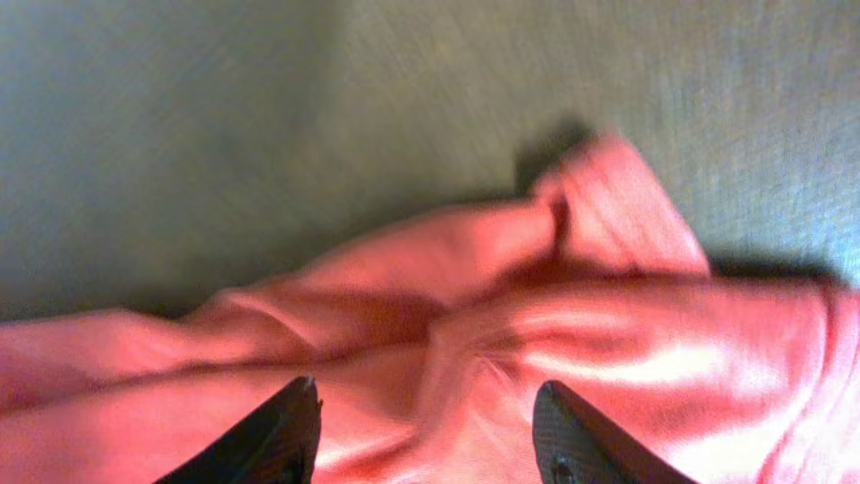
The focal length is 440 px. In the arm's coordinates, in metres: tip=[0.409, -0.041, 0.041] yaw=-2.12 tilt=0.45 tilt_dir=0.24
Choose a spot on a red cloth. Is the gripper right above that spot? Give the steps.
Red cloth: at (497, 297)
Where the gripper would land: (464, 347)
Error right in the image ≈ 0.008 m
Error up in the image ≈ 0.014 m
Image right, in the arm's axes = (cos(yaw), sin(yaw)) = (cos(-2.12), sin(-2.12)) = (-0.522, -0.853)
Image up, in the arm's axes = (-sin(yaw), cos(yaw)) = (0.853, -0.522)
Move = error right × image right + error up × image up = 0.008 × (-0.522, -0.853) + 0.014 × (0.853, -0.522) = (0.008, -0.014) m
Goal = tip + move = (0.409, -0.041) + (0.008, -0.014) = (0.417, -0.055) m
Length of the move = √(0.008² + (-0.014)²) = 0.016 m
Lined up (within 0.02 m)? 0.016 < 0.02, so yes
